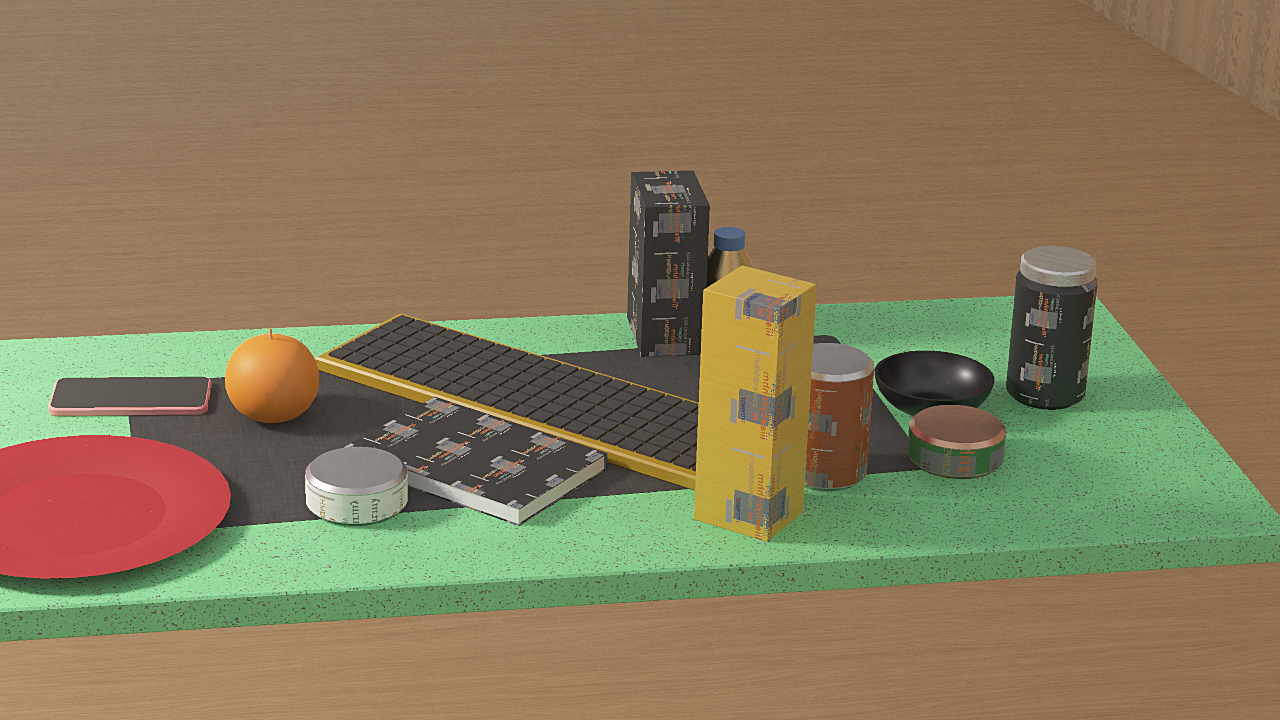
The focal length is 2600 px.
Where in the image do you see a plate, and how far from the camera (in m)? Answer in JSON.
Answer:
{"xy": [102, 504], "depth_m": 2.167}

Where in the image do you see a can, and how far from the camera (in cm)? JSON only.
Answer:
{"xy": [956, 441], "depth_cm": 225.0}

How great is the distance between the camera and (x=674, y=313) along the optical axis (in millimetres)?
2462

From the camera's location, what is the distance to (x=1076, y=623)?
11.559 feet

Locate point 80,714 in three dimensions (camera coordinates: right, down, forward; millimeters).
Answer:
(-699, 443, 3249)

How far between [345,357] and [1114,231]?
106.34 inches

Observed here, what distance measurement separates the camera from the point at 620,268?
4.62 meters

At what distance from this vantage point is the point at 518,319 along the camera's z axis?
255.0cm

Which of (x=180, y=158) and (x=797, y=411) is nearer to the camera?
(x=797, y=411)

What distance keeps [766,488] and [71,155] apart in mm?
3214

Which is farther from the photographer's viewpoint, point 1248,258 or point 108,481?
point 1248,258

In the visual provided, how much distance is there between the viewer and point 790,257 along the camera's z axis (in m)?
4.69

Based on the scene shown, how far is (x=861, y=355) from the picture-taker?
222.6 cm

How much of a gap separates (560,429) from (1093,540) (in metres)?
0.47

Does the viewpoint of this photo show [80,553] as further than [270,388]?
No

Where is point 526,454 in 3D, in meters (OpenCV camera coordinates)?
(-0.098, 0.082, 2.245)

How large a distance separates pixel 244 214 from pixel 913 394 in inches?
102.74

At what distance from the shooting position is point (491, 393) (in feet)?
7.73

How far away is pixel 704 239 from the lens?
243.5 centimetres
